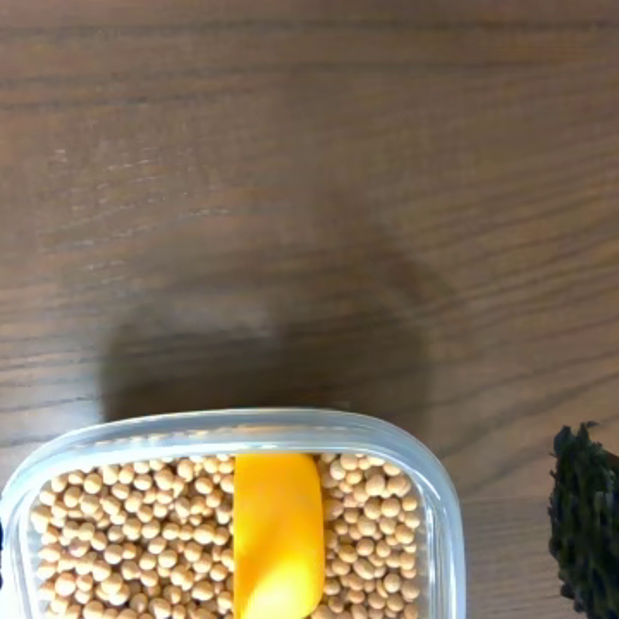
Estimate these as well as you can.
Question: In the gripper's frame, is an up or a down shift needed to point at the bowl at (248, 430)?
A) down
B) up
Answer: A) down

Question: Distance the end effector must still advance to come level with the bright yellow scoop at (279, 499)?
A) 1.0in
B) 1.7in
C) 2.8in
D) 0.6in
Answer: C) 2.8in

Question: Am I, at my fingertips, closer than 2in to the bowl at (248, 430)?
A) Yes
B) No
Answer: B) No

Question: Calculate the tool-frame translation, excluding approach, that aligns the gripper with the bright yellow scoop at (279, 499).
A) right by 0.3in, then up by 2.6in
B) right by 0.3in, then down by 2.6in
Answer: B) right by 0.3in, then down by 2.6in

